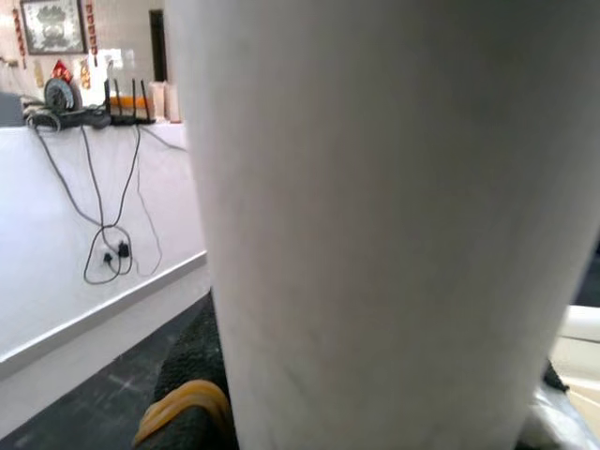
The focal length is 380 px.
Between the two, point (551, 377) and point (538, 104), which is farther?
point (551, 377)

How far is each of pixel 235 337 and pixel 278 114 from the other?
3.7 cm

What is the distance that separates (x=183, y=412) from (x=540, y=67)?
72 millimetres

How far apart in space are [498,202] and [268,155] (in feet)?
0.095

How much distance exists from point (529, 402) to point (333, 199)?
51 millimetres

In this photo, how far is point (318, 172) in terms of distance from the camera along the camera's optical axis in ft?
0.154

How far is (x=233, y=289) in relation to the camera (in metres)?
0.059

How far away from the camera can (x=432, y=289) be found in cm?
5.0

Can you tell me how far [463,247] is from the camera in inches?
1.88

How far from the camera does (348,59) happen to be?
43mm

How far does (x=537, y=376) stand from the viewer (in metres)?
0.062

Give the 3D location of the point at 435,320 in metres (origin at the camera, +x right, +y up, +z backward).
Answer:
(0.019, -0.014, -0.052)

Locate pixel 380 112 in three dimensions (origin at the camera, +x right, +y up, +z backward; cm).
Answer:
(0.9, 1.2, -4.3)

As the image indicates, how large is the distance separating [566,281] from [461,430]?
1.13 inches

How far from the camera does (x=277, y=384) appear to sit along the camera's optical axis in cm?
6.0

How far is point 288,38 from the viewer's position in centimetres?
4.3

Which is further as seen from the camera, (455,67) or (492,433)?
(492,433)

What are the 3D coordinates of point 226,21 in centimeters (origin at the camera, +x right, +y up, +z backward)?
(-0.9, 2.4, -4.5)

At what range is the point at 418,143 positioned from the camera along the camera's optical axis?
4.3 cm
